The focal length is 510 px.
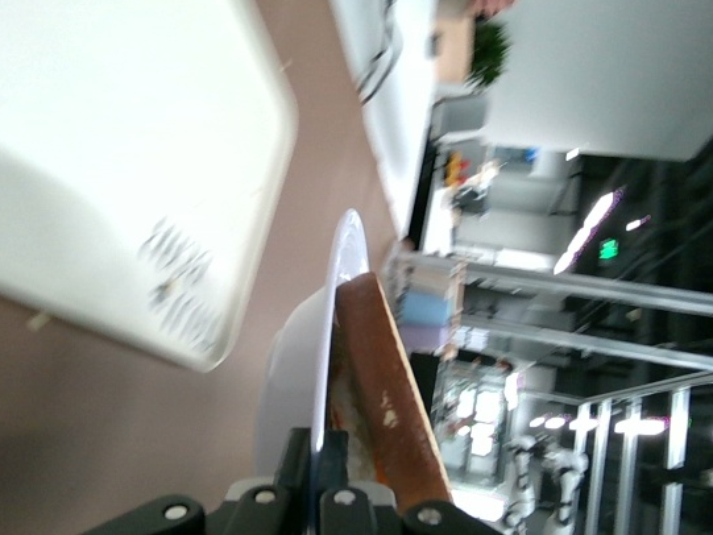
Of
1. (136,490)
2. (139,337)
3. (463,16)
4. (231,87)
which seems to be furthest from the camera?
(463,16)

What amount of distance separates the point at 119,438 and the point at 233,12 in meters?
0.324

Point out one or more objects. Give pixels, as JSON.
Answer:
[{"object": "plate", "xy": [343, 264]}]

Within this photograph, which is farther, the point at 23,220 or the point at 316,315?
the point at 23,220

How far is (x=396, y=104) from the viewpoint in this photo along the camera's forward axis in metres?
1.066

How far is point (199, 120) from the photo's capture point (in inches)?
14.75

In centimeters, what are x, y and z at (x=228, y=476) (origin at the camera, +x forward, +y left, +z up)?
(51.7, 13.2, -21.6)

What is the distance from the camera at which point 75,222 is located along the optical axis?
0.895 feet

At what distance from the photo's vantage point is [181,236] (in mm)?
371

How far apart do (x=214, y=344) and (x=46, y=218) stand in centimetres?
20.9

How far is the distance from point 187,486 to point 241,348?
0.135 meters

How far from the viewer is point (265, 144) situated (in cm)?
48.4

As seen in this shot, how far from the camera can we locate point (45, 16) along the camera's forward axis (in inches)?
9.47

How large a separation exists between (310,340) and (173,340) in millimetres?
235

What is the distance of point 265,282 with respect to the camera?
539 millimetres

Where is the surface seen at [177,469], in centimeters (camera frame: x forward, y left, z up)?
(41.5, 14.9, -16.8)

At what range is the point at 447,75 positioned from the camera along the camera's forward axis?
5.110 feet

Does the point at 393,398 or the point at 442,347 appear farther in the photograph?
the point at 442,347
